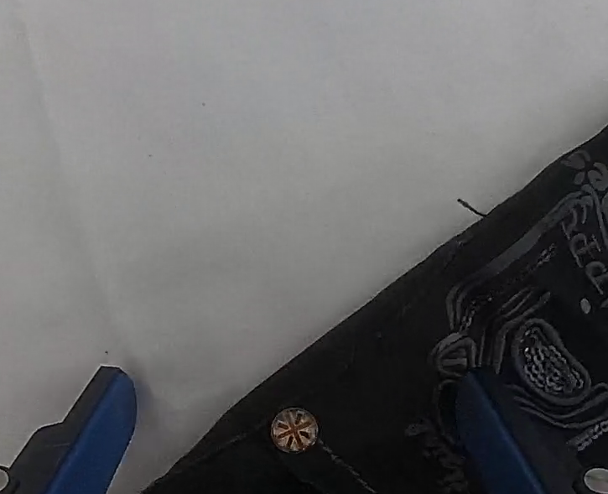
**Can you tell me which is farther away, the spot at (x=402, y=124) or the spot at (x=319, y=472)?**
The spot at (x=402, y=124).

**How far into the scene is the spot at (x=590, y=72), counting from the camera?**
Approximately 143 mm.

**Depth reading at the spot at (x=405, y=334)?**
Approximately 123 mm.

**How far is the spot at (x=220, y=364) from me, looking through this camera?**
Approximately 129 mm.

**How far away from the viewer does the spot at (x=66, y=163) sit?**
Approximately 139 mm.

